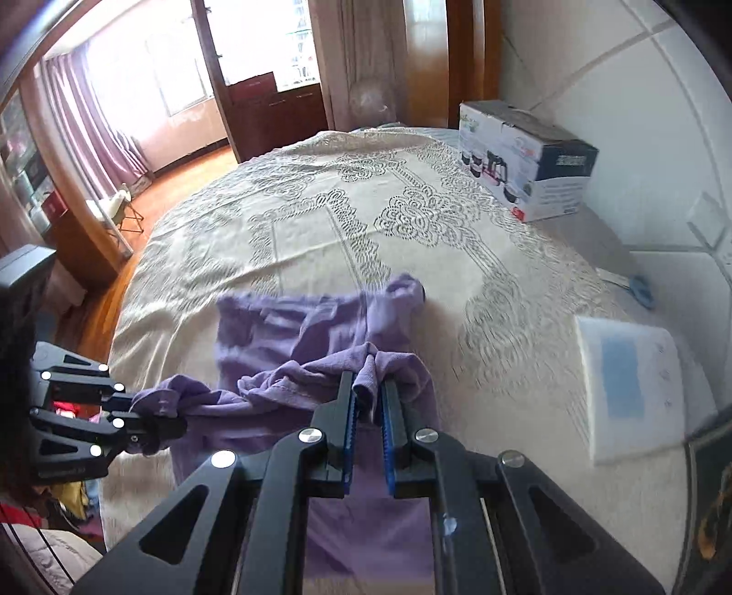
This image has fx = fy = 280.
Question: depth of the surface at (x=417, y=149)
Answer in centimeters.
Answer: ~51.2 cm

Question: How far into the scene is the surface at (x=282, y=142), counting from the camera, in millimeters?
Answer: ~1320 mm

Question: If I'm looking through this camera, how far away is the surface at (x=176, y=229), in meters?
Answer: ~0.453 m

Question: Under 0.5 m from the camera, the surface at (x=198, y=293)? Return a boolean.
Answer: true

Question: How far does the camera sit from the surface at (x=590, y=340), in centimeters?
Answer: ~22.6 cm

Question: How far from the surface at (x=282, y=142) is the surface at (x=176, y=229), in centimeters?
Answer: ~115.9 cm

